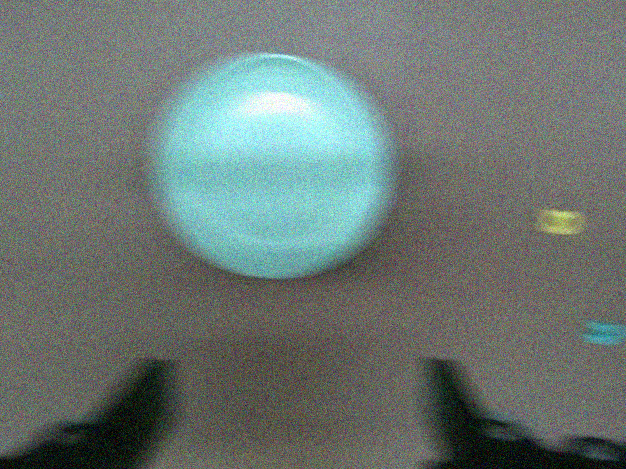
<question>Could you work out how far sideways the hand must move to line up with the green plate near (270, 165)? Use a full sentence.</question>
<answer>To line the gripper up with the green plate near (270, 165), it needs to move 4.2 centimeters left.</answer>
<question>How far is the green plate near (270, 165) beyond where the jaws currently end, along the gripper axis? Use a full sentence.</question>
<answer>Along where the gripper points, the separation between its tips and the green plate near (270, 165) is 24.4 centimeters.</answer>
